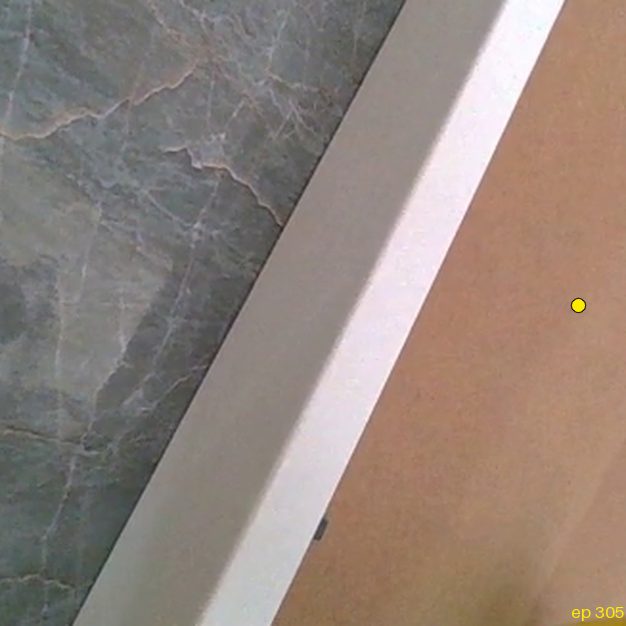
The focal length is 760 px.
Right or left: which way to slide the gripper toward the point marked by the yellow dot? Right
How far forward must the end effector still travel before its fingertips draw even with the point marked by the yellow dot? 13.1 cm
